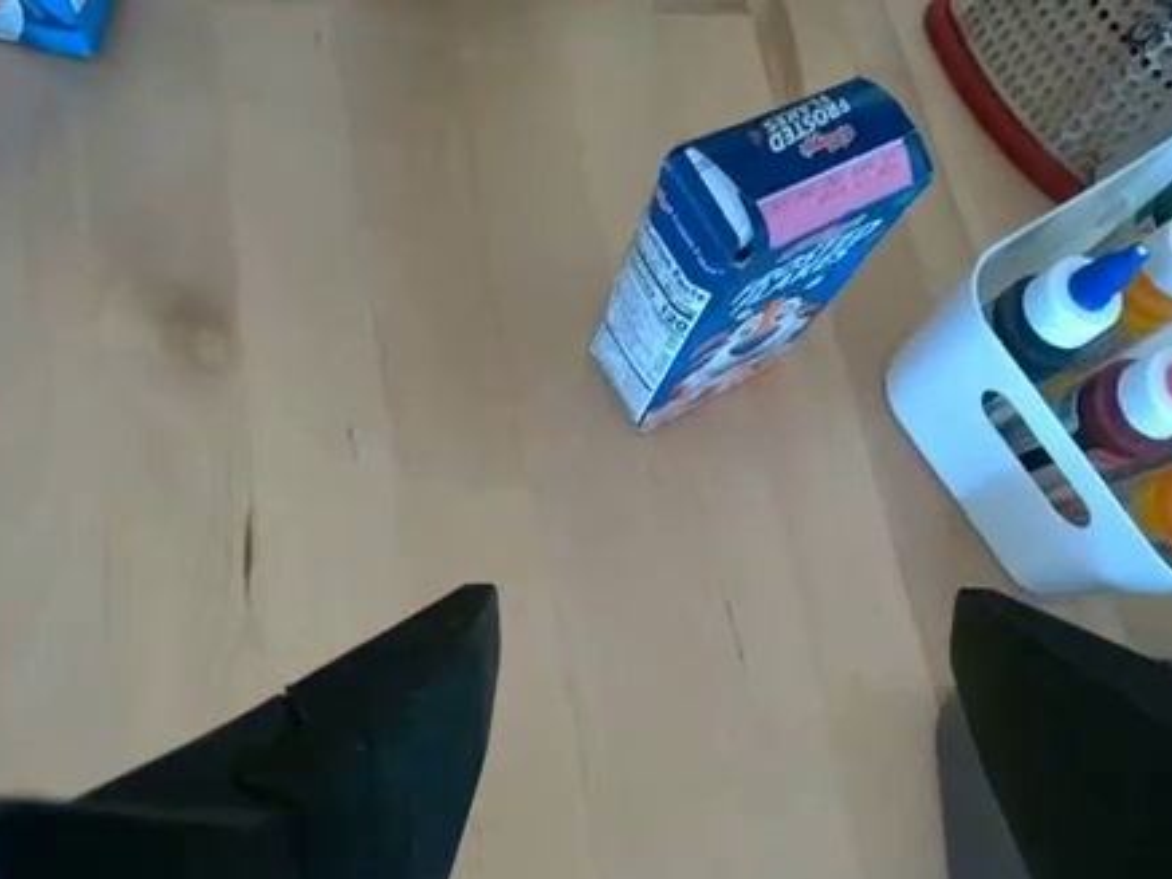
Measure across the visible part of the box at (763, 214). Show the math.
True size ≈ 13.7 cm
Edges: (603, 375), (886, 92)
Size in pixels = √((886 − 603)² + (375 − 92)²) = 400 px
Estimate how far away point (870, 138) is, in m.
0.241
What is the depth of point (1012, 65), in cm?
41.6
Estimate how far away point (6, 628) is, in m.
0.271
